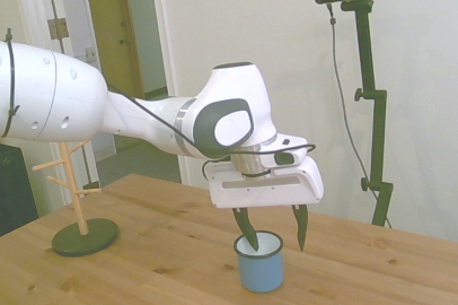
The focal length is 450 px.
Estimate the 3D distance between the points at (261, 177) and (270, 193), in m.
0.03
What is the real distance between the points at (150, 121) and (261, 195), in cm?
22.9
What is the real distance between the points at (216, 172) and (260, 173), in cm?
8.4
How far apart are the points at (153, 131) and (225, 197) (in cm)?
18.5
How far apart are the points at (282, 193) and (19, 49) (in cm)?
46.8
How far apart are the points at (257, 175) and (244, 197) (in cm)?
6.1
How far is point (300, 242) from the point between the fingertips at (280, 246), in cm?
4.7
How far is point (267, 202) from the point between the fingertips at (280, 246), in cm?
10.2
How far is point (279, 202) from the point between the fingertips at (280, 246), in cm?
10.4
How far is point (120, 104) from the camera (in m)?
0.67
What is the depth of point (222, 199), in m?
0.80
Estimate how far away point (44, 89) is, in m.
0.48
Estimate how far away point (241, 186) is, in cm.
77.3
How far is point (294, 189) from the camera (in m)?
0.73
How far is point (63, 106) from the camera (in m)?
0.49
